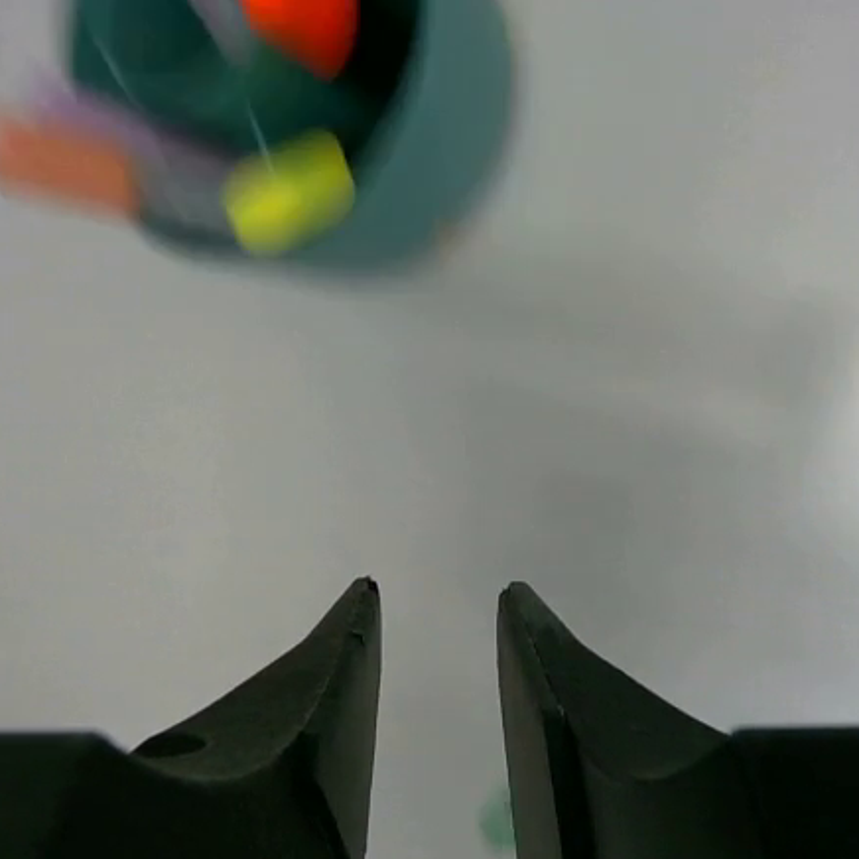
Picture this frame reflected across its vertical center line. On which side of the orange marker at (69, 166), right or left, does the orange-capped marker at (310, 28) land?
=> left
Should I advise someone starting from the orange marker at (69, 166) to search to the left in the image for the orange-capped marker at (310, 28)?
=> no
